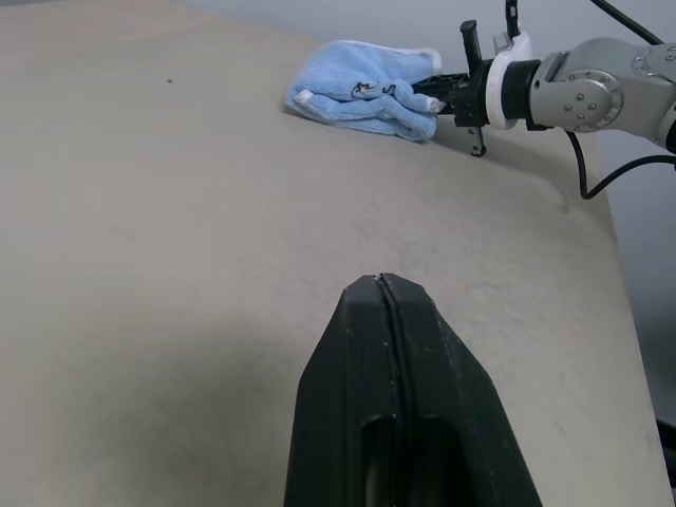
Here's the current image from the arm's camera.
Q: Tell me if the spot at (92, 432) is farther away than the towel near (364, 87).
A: Nope.
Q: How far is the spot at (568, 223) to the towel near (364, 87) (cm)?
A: Around 22.2 centimetres.
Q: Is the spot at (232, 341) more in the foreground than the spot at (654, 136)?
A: Yep.
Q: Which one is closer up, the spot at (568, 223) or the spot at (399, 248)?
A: The spot at (399, 248).
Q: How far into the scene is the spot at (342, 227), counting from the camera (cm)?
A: Around 28.2 centimetres.
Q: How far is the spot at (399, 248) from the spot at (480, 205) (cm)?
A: Around 10.3 centimetres.
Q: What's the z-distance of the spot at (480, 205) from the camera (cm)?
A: Around 33.6 centimetres.
